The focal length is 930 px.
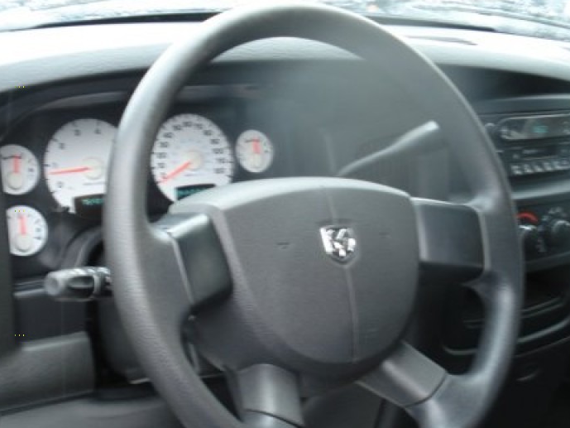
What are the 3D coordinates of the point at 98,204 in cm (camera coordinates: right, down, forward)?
(-29, -1, 146)

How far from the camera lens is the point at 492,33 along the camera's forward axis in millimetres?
2267

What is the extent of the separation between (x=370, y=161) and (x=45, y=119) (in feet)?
1.72

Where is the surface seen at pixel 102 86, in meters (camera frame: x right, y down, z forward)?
(-0.27, -0.19, 1.38)

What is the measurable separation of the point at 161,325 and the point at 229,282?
126 mm

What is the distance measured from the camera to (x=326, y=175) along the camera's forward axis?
5.44 ft

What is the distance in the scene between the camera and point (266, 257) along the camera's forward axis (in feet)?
3.79

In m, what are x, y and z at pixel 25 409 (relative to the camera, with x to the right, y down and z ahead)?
(-0.42, 0.31, 1.47)

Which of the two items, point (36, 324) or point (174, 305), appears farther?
point (36, 324)

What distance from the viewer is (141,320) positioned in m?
1.04

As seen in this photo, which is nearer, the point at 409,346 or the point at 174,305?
the point at 174,305

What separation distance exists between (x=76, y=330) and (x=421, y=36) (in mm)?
974

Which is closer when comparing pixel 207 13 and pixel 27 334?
pixel 27 334

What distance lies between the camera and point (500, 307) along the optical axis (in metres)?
1.34

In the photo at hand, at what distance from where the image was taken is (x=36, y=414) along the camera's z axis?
1483mm

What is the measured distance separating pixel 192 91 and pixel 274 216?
0.38 metres

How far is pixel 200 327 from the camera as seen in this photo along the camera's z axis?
46.7 inches

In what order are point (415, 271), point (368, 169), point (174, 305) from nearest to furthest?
point (174, 305) < point (415, 271) < point (368, 169)

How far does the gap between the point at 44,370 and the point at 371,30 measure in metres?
0.72

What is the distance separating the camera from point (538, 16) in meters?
2.40

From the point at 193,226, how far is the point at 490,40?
1.19m

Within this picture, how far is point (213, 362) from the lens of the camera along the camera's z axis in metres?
1.20

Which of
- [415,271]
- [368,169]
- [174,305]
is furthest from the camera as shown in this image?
[368,169]
